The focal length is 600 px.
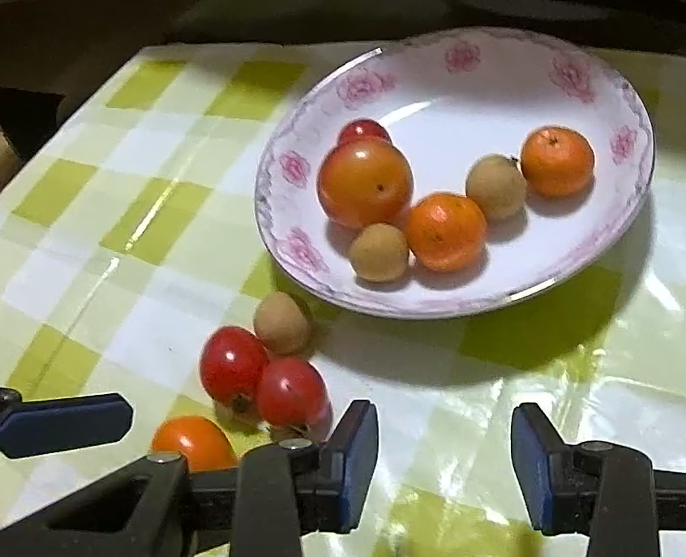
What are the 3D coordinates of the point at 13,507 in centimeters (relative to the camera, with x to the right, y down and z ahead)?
(-16.5, 10.9, 24.8)

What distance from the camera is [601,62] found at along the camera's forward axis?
26.1 centimetres

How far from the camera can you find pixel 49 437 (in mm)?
178

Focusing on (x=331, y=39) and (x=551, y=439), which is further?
(x=331, y=39)

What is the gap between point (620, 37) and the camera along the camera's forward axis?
0.903ft

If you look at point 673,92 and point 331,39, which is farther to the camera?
point 331,39

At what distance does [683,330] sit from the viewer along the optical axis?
20.8 cm

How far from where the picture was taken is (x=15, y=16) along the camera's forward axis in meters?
0.598

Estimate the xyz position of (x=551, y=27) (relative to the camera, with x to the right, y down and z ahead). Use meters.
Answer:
(0.110, -0.138, 0.294)

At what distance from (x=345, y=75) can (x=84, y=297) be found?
0.187 m

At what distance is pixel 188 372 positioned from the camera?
0.269m

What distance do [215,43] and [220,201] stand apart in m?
0.180

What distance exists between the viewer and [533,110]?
289 mm

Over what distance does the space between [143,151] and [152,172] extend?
28mm

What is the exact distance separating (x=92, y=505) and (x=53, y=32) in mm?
650

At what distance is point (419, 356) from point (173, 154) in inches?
8.68

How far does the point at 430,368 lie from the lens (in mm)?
236

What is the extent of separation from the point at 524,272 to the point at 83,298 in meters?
0.234

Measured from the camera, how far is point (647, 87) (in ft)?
0.889

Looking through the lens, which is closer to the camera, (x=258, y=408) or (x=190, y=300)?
(x=258, y=408)

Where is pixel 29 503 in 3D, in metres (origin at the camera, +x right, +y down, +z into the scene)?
(-0.154, 0.105, 0.247)

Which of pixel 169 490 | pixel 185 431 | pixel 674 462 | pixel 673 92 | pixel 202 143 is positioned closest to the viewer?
pixel 169 490

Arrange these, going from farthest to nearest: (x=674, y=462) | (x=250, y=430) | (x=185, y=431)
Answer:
(x=250, y=430) > (x=185, y=431) > (x=674, y=462)
